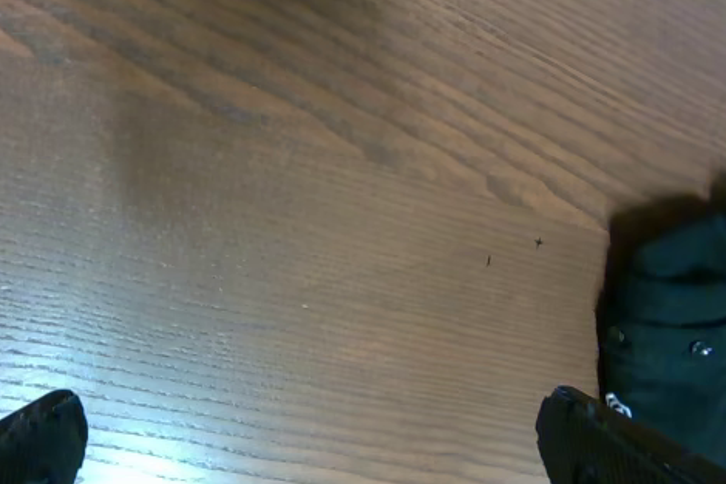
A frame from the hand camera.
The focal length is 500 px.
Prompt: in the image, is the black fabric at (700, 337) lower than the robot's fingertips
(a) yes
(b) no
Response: (b)

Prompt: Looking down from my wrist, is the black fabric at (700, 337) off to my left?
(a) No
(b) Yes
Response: (a)

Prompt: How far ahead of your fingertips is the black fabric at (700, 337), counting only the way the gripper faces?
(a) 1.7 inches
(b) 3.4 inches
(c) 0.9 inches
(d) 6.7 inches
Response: (d)

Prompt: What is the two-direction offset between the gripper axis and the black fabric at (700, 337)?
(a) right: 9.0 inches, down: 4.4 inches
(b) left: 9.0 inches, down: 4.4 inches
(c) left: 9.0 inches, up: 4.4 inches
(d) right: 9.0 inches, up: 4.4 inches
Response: (a)

